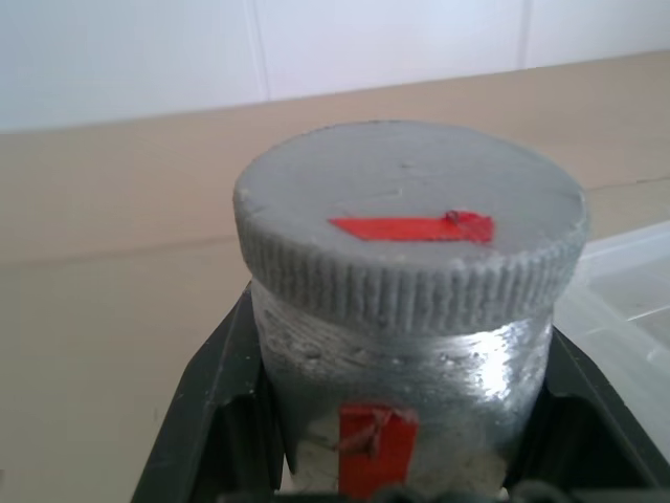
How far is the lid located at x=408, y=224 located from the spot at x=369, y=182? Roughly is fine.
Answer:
It comes to 0.01 meters.
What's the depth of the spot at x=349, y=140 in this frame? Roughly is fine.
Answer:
0.07 meters or so.
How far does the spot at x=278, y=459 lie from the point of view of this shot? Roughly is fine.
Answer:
Close to 0.07 meters.
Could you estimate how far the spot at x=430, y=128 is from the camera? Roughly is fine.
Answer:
Close to 0.07 meters.
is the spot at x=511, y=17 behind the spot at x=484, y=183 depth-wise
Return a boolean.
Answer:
true
